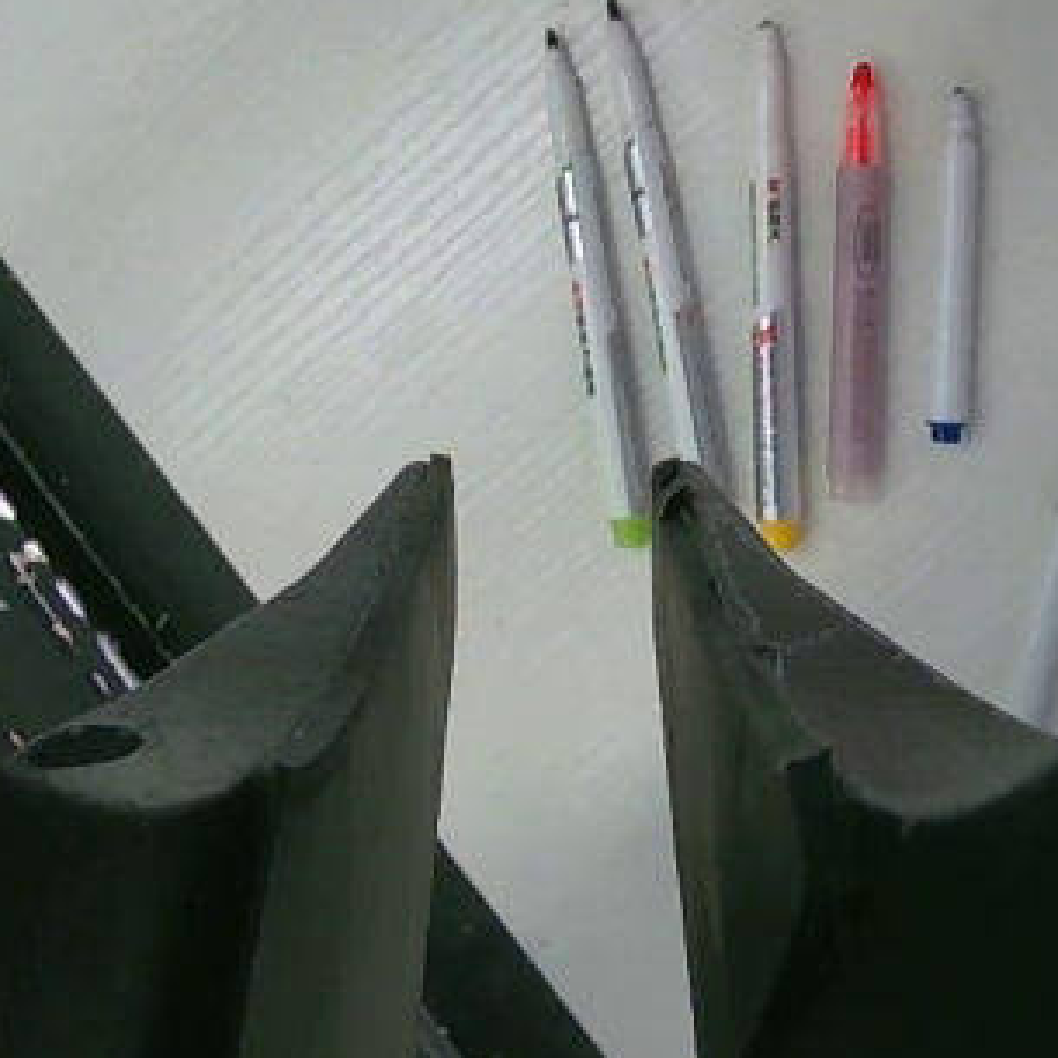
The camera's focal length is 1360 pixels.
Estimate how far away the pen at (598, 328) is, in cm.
34.8
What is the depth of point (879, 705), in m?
0.082
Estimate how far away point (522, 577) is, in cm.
35.3
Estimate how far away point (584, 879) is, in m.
0.347
